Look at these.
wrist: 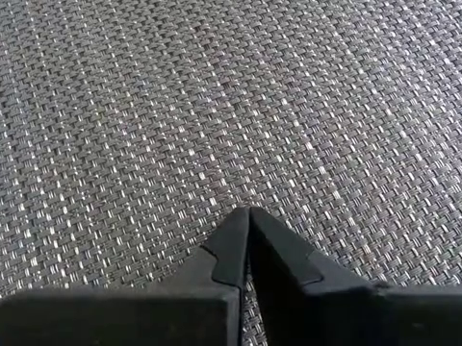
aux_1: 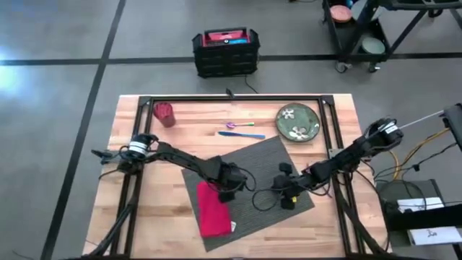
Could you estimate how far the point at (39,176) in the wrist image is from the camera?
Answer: Looking through the camera, the point at (39,176) in the wrist image is about 4 in away.
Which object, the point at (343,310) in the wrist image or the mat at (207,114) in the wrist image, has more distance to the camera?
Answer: Of the point at (343,310) in the wrist image and the mat at (207,114) in the wrist image, the one farther from the camera is the mat at (207,114) in the wrist image.
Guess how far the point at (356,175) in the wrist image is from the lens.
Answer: The point at (356,175) in the wrist image lies at roughly 4 in from the camera.
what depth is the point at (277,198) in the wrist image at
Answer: The camera is separated from the point at (277,198) in the wrist image by 4 in.
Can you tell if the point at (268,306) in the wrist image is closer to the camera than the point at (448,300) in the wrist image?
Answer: No.
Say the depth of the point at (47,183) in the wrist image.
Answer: The z-distance from the camera to the point at (47,183) in the wrist image is 4 in.
